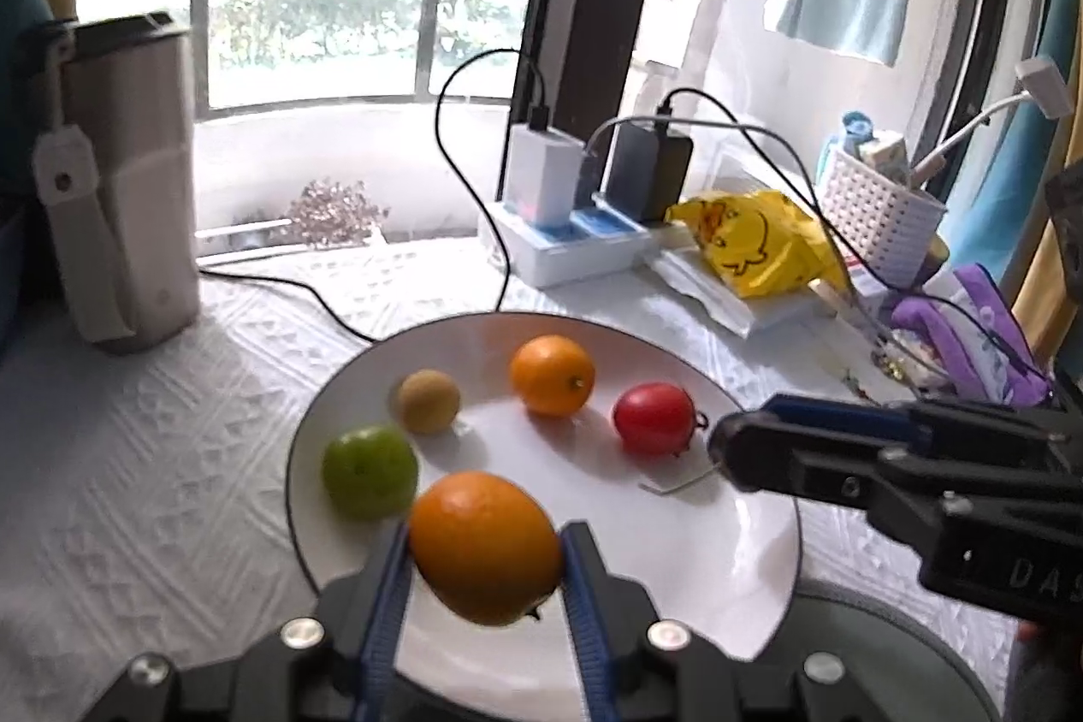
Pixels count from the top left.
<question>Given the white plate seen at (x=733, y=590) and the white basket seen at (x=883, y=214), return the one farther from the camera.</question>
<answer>the white basket</answer>
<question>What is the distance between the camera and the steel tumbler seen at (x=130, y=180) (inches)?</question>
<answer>6.7 in</answer>
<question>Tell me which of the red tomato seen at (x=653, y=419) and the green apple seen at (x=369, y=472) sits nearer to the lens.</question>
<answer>the green apple</answer>
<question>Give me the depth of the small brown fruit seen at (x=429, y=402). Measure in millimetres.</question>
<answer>196 mm</answer>
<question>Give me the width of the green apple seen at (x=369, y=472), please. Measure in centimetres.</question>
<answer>3.2 cm</answer>
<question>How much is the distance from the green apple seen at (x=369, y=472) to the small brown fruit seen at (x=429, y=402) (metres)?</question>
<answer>0.045 m</answer>
